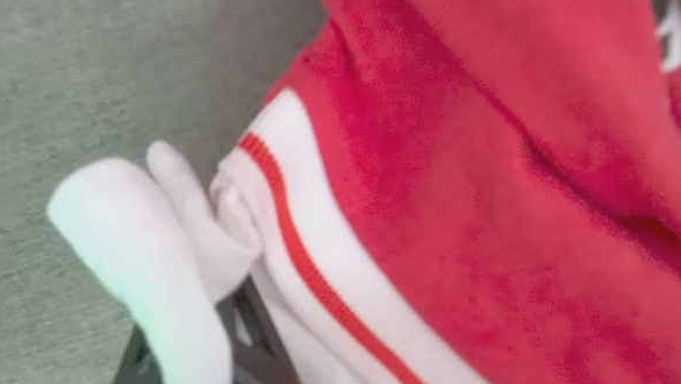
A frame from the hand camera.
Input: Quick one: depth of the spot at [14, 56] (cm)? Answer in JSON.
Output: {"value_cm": 11.3}
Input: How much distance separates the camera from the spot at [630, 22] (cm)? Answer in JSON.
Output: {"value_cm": 11.3}
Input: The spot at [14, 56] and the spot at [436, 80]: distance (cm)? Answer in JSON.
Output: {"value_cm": 8.9}
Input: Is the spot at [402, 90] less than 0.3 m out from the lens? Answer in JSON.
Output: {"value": true}
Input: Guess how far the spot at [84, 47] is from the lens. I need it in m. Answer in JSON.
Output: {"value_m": 0.118}
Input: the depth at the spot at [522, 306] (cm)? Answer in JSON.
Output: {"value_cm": 11.5}
